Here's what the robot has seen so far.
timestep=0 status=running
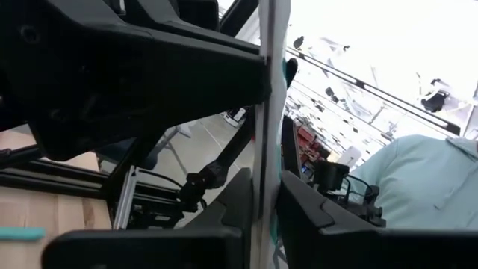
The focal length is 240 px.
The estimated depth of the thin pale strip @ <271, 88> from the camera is 7.1cm.
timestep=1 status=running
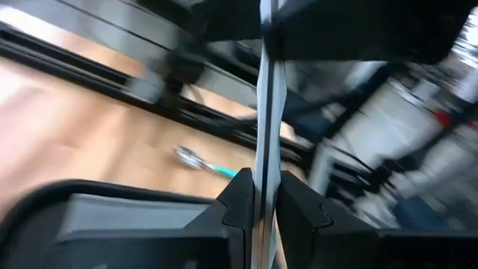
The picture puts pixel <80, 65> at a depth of 49.8cm.
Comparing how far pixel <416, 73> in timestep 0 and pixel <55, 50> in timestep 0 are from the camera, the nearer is pixel <55, 50> in timestep 0.
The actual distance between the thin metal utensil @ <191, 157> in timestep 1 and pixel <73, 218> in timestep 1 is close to 20.8cm.
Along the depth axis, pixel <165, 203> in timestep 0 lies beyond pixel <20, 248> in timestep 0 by 30.9cm.
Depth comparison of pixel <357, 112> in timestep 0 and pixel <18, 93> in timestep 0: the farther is pixel <357, 112> in timestep 0.
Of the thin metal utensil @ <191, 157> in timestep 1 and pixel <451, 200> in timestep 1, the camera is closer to the thin metal utensil @ <191, 157> in timestep 1.
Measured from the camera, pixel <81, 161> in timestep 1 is 36.1cm away.
